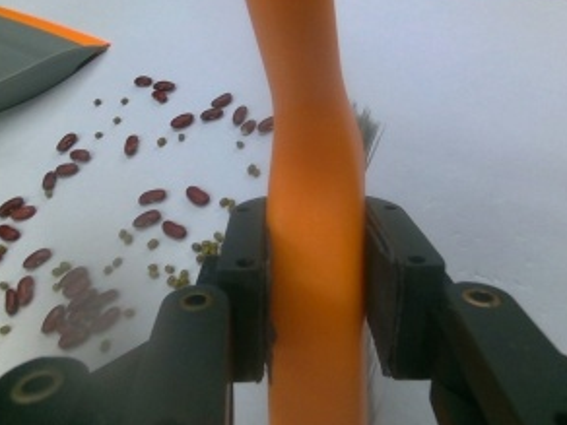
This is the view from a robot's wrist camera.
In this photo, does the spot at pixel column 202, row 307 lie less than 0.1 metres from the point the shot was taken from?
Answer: Yep
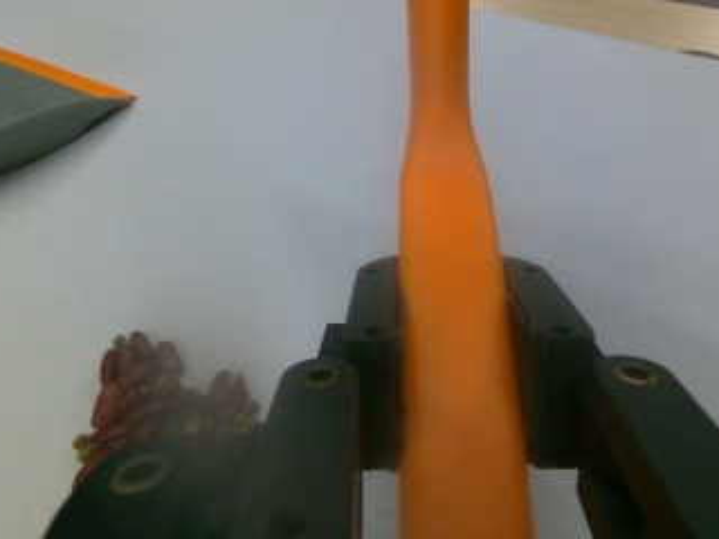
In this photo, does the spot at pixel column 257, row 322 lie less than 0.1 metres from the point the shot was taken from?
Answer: Nope
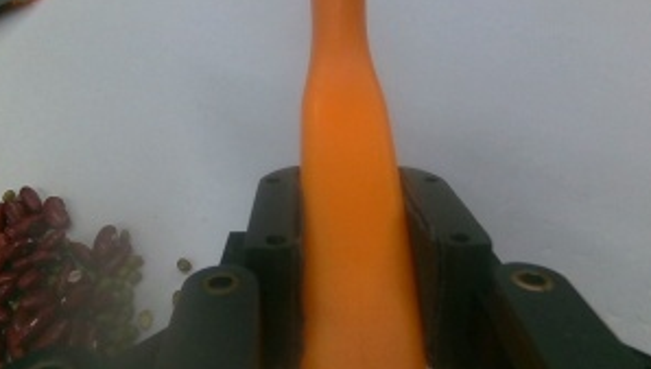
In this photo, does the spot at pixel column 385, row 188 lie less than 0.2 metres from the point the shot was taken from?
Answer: Yep
